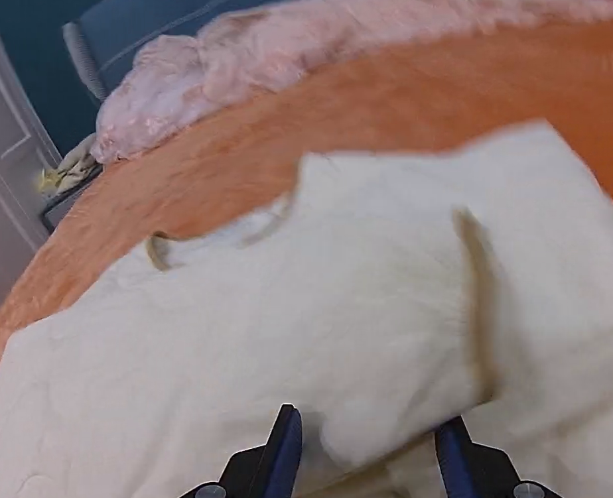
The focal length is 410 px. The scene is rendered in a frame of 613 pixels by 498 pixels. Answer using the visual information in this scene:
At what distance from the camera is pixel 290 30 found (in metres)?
1.05

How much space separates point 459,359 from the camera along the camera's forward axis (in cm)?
12.9

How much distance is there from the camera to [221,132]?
33.11 inches

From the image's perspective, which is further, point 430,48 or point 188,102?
point 188,102

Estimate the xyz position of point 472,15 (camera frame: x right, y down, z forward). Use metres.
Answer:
(0.422, -0.671, 0.948)

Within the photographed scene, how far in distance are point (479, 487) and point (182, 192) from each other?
0.60 meters

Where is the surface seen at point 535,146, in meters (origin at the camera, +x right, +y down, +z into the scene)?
(0.146, -0.073, 0.237)

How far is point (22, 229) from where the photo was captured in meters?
1.45

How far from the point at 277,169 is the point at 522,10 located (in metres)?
0.95

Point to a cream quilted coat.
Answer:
[247,333]

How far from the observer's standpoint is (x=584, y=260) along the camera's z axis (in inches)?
6.05

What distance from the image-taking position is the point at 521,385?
0.13 metres

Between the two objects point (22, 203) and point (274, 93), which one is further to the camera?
point (22, 203)

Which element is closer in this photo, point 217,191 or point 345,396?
point 345,396

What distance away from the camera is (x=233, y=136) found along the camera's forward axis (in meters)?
0.76

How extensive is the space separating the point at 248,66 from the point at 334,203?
901 millimetres

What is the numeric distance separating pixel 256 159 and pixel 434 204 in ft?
1.27

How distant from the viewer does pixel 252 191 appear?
0.48 m
